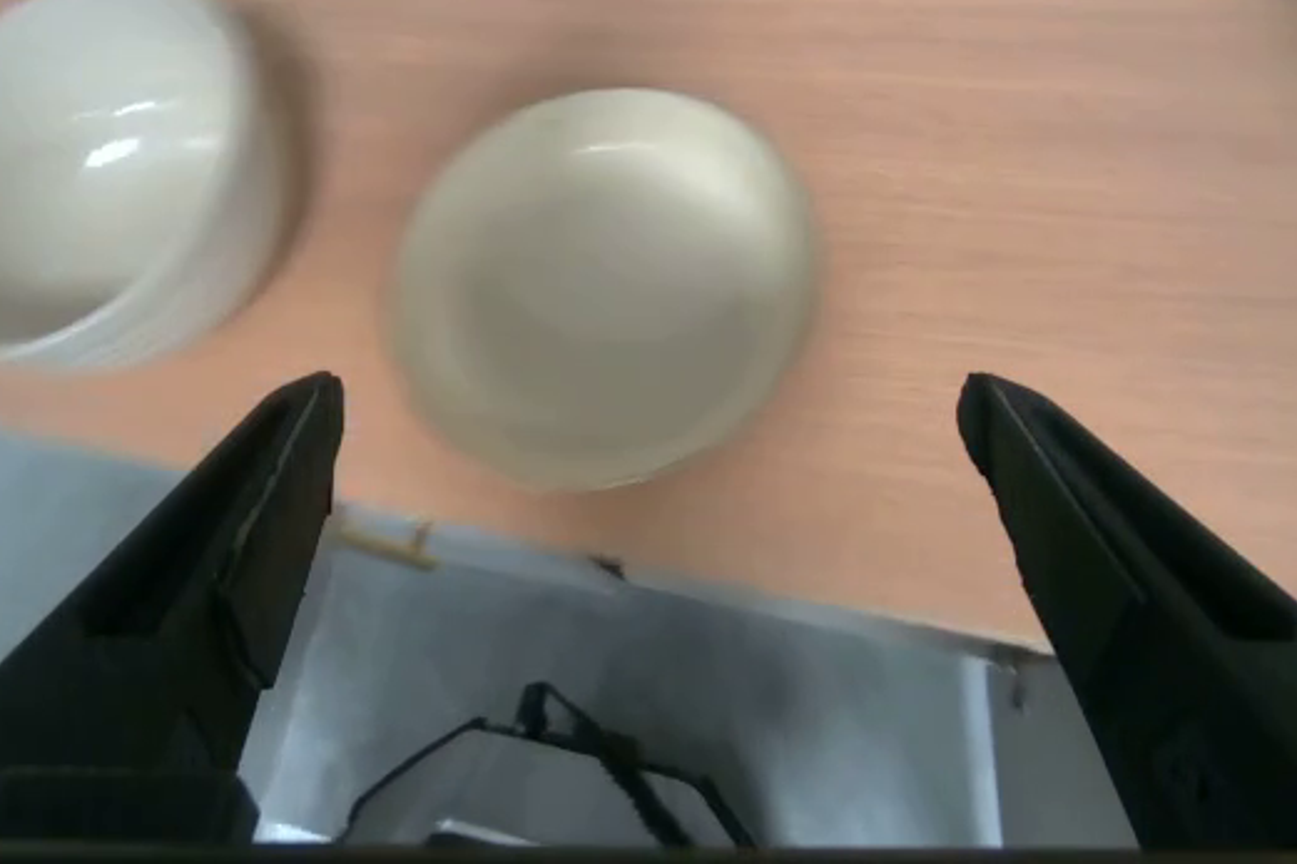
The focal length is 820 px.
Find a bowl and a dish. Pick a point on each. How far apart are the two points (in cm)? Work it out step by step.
Bowl: at (65, 170), depth ≈ 33.4 cm
Dish: at (601, 282), depth ≈ 29.8 cm
Gap across the image ≈ 22.7 cm
Depth gap = 33.4 - 29.8 = 3.6 cm
Distance = sqrt(gap across the image^2 + depth gap^2) = sqrt(22.7^2 + 3.6^2) = 23.0 cm
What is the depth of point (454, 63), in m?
0.356
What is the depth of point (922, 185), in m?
0.289
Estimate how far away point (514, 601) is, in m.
1.036
